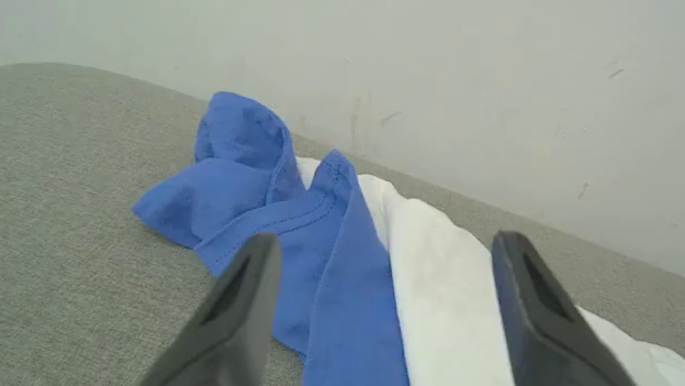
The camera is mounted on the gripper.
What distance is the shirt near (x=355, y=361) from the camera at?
9.2in.
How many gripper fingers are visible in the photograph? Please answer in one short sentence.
Two gripper fingers are visible.
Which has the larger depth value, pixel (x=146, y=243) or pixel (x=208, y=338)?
Pixel (x=146, y=243).
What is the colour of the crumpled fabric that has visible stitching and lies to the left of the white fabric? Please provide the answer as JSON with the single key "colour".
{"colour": "blue"}
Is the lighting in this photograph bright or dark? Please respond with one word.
Bright
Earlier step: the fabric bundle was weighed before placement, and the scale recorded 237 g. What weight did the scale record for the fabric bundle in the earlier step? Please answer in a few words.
The recorded weight was 237 g.
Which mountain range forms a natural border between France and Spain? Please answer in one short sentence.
The Pyrenees form a natural border between France and Spain.
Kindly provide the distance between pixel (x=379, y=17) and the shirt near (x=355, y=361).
15.7in.
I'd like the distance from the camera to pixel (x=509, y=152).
22.4in.
